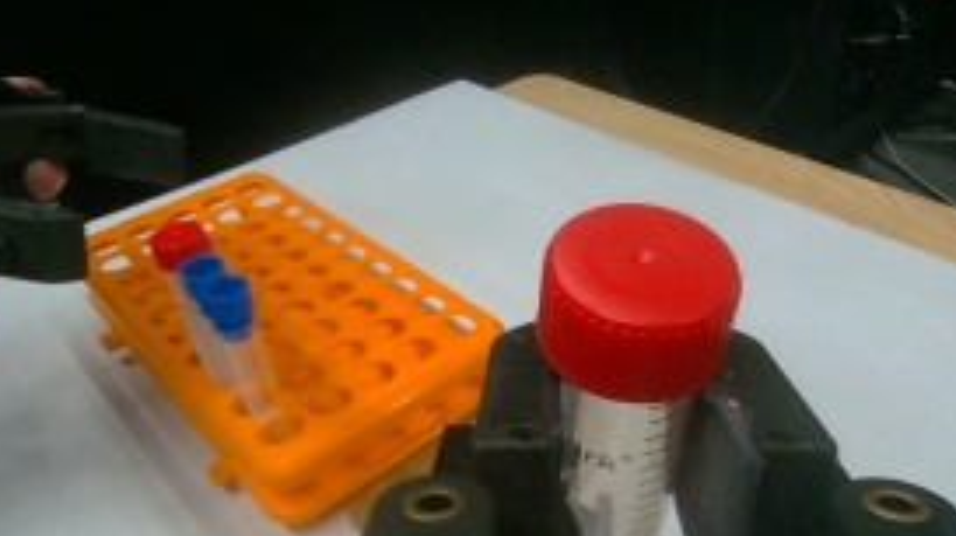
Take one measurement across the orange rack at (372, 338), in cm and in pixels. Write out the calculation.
Real size ≈ 12.6 cm
Edge pixels: (181, 405), (381, 246)
Size in the image = √((381 - 181)² + (405 - 246)²) = 256 px
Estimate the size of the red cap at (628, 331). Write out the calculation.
Real size ≈ 1.8 cm
Edge pixels: (613, 399), (658, 208)
Size in the image = √((658 - 613)² + (399 - 208)²) = 196 px
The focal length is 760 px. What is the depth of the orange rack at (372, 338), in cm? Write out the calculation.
Depth = focal length · real size / size in the image = 760 · 12.6 / 256 = 37.4 cm
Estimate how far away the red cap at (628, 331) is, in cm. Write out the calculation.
Depth = focal length · real size / size in the image = 760 · 1.8 / 196 = 7.0 cm
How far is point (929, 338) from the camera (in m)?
0.388
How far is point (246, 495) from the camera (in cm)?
33.7
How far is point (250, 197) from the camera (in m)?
0.457
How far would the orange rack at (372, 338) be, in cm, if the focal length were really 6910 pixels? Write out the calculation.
Depth = focal length · real size / size in the image = 6910 · 12.6 / 256 = 340.1 cm
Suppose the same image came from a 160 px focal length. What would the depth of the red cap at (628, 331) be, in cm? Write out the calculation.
Depth = focal length · real size / size in the image = 160 · 1.8 / 196 = 1.5 cm
